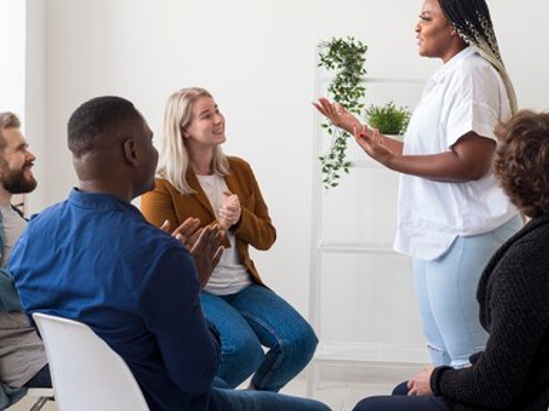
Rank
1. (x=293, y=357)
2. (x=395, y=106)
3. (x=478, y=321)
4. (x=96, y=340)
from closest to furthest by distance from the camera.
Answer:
(x=96, y=340)
(x=478, y=321)
(x=293, y=357)
(x=395, y=106)

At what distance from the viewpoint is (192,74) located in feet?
16.9

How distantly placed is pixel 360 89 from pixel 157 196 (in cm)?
122

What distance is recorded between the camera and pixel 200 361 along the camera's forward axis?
2.42 meters

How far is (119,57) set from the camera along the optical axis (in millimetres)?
5184

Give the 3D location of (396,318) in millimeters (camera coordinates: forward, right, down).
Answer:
(5178, 516, 480)

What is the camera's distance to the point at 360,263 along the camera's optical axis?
5174mm

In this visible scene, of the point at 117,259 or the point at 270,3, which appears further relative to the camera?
the point at 270,3

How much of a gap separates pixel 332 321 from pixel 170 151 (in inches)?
61.9

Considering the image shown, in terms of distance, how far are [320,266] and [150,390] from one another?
2582mm

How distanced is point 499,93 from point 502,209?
0.34 metres

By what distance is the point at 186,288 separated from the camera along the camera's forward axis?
239 centimetres

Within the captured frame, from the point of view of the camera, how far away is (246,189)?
4057 mm

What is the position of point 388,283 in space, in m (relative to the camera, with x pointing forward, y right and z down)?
(5.17, 0.48, 0.33)

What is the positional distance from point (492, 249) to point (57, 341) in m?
1.31

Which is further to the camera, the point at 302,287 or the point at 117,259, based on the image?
the point at 302,287

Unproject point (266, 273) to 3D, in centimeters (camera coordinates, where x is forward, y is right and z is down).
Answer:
(519, -3, 29)

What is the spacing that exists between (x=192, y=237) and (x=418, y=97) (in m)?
2.38

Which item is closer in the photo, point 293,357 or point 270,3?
point 293,357

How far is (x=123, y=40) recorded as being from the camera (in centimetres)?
518

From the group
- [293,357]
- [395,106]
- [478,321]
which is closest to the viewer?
[478,321]

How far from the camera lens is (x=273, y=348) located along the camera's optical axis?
3.80m

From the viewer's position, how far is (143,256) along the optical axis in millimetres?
2390
